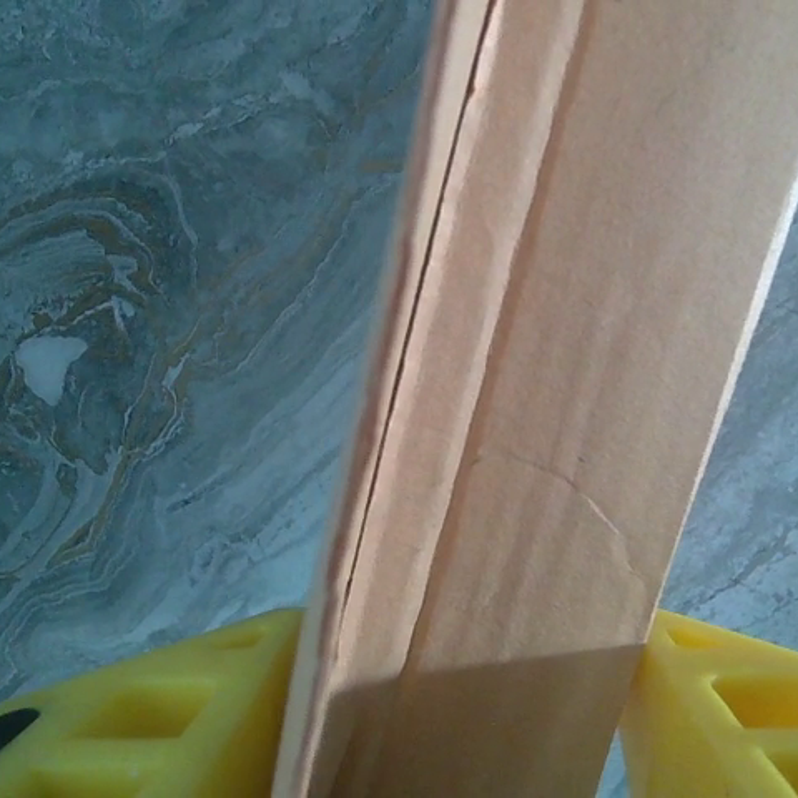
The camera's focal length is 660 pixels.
The box at pixel [579, 383] — how much sideways and how much up or down to line up? Answer in centimeters.
Answer: 1.2 right, 4.4 up
What distance separates the box at pixel [579, 383] from the camera? Answer in centimeters. Number only.
Answer: 6.7
